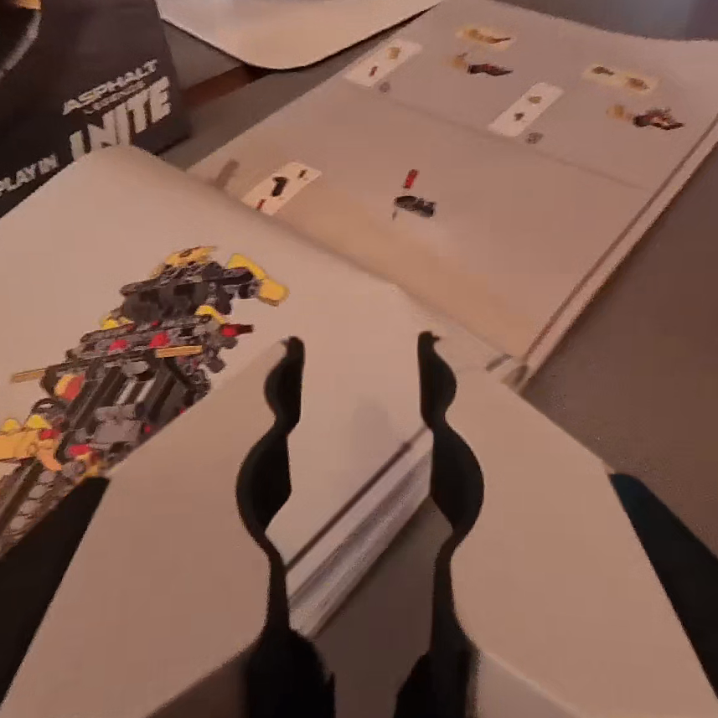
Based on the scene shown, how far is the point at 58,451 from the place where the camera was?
0.215m

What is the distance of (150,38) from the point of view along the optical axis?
12.26 inches

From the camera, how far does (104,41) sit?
29.7cm

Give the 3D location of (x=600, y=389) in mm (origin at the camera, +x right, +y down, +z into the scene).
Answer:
(84, 13, 233)

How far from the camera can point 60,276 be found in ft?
0.832

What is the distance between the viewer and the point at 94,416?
221 millimetres

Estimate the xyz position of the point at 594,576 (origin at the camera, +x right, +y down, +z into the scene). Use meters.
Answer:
(0.027, 0.026, 0.077)

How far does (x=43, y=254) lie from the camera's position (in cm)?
26.0

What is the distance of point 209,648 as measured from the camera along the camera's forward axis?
68 mm

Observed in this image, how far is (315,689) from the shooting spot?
17.2 centimetres

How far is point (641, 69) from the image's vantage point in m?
0.373
